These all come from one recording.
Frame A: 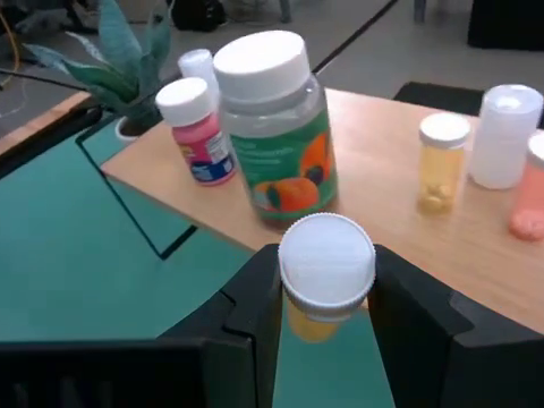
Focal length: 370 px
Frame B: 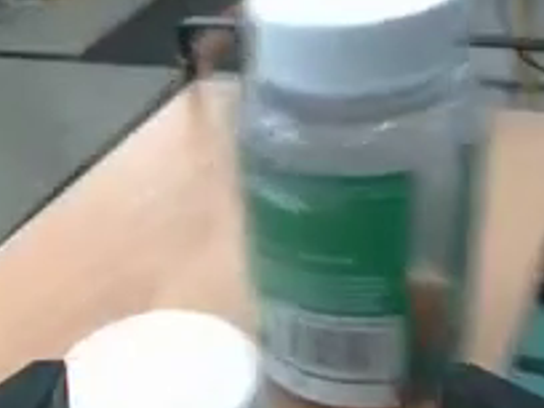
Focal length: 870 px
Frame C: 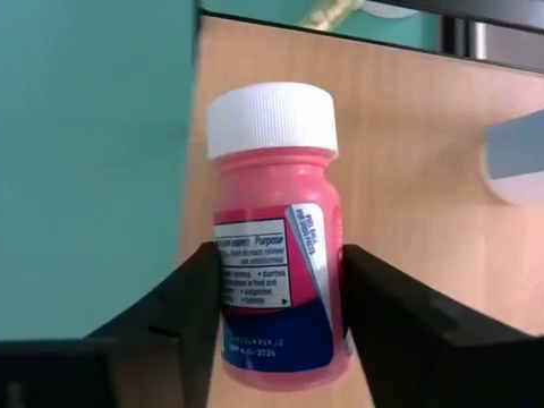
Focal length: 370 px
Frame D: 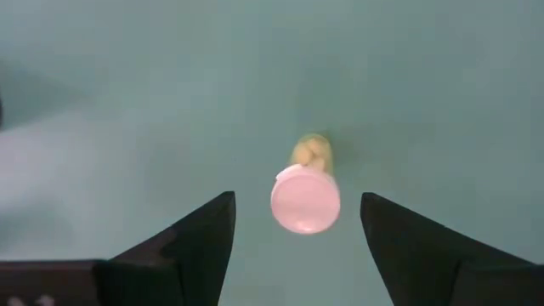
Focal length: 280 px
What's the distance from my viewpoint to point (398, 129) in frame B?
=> About 197 mm.
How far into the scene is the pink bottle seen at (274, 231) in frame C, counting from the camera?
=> About 87 mm.
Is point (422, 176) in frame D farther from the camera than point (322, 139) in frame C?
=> Yes.
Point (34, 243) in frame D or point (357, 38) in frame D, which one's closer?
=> Point (357, 38) in frame D.
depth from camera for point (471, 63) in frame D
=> About 139 mm.
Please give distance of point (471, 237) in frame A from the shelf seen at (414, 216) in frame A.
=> About 35 mm.
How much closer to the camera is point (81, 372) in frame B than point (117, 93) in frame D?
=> 32 mm.
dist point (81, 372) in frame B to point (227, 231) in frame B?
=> About 187 mm.
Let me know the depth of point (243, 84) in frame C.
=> About 135 mm.
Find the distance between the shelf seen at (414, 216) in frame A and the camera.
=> About 226 mm.
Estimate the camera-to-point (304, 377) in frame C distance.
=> About 85 mm.
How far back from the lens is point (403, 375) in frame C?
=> About 73 mm.
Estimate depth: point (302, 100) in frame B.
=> About 198 mm.
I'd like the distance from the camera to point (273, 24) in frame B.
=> About 195 mm.
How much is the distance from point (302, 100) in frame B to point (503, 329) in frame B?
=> About 116 mm.
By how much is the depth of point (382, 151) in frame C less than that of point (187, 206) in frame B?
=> 214 mm.
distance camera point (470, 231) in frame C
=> About 137 mm.
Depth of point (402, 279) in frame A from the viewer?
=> About 80 mm.
